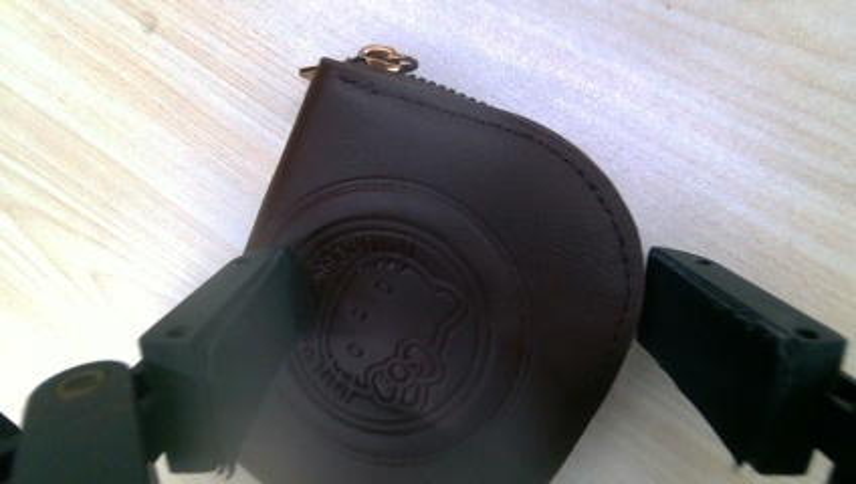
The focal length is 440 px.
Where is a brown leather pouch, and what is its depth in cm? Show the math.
Position in the image: (453, 220)
Edges: (305, 270), (640, 279)
Span in pixels = √((640 - 305)² + (279 - 270)²) = 335 px
Physical span ≈ 6.9 cm
Distance = focal length · physical span / span in pixels = 440 · 6.9 / 335 = 9.1 cm
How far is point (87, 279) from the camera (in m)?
0.144
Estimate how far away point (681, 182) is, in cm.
10.3
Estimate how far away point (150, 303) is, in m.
0.140
